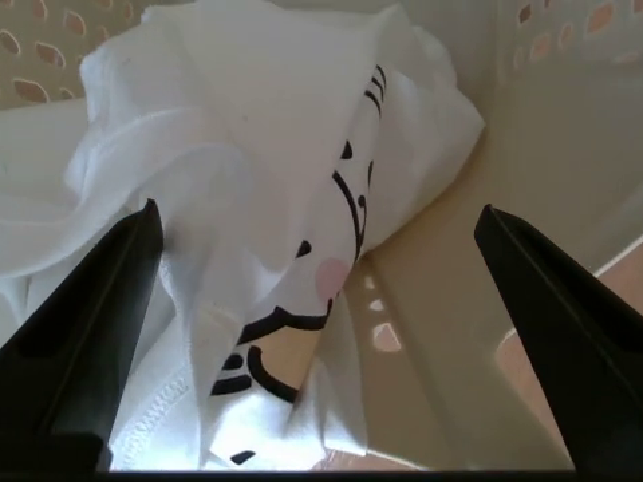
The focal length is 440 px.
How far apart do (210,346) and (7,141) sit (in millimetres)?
124

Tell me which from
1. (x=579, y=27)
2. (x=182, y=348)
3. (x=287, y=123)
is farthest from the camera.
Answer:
(x=579, y=27)

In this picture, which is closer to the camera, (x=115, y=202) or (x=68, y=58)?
(x=115, y=202)

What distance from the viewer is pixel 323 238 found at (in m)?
0.168

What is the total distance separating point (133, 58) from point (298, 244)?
9.8cm

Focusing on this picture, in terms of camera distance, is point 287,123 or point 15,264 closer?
point 15,264

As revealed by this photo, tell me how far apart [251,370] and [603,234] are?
0.142 metres

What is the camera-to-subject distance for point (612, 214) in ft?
0.570

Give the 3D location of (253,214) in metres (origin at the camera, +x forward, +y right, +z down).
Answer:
(0.162, -0.026, -0.010)

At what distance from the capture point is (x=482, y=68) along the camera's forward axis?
386 millimetres

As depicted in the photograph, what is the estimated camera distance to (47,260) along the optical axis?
0.127m

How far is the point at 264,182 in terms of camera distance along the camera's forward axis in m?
0.174

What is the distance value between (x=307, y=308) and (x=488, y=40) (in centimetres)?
33.4

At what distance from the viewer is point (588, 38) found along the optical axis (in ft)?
0.835

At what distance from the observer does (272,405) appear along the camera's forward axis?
13.5cm

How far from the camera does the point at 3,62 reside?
239mm

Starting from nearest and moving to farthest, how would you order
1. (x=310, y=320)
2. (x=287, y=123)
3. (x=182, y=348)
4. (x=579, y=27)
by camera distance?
1. (x=182, y=348)
2. (x=310, y=320)
3. (x=287, y=123)
4. (x=579, y=27)

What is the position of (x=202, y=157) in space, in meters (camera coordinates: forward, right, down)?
(0.133, -0.037, -0.026)

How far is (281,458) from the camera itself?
139 mm

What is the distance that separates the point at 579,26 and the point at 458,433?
258 mm

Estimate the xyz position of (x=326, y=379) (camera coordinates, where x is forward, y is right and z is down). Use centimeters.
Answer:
(14.5, 0.1, 4.6)

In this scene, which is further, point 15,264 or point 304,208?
point 304,208

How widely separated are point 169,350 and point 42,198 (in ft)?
0.247
